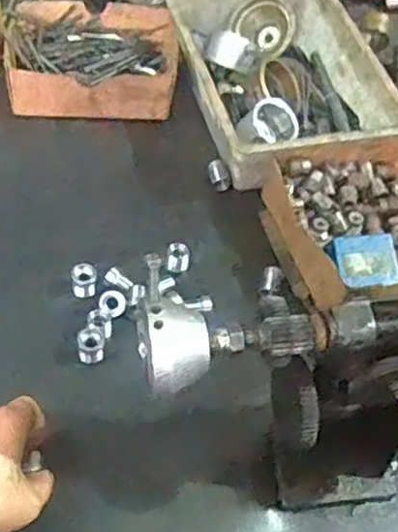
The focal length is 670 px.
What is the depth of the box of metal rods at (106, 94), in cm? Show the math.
Endpoints: (5, 67), (178, 67)
Physical size ≈ 18.0 cm
Size in the image = 178 - 5 = 173 px
Distance = focal length · physical size / size in the image = 670 · 18.0 / 173 = 69.7 cm
